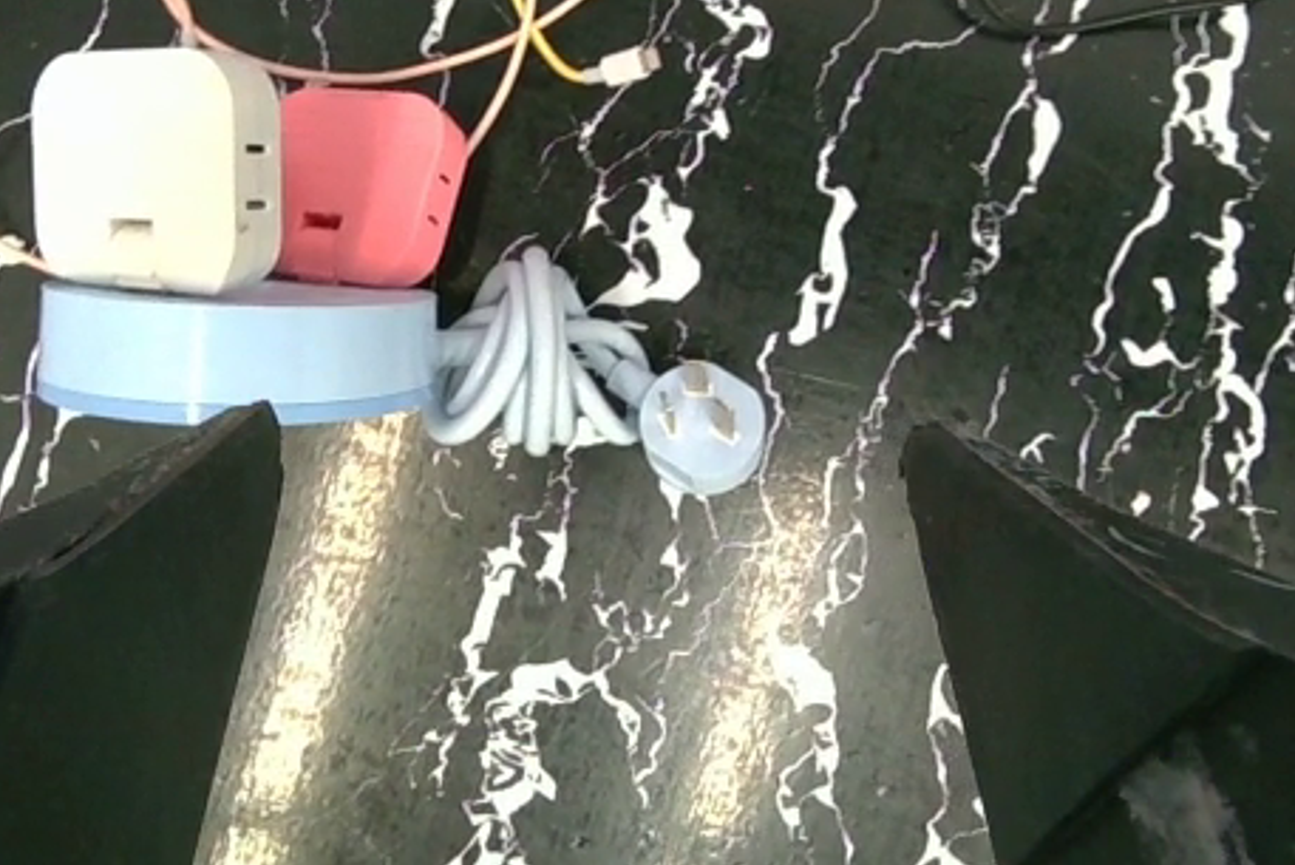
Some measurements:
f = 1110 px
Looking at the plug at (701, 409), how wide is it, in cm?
3.5
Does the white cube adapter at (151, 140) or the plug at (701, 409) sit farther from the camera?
plug
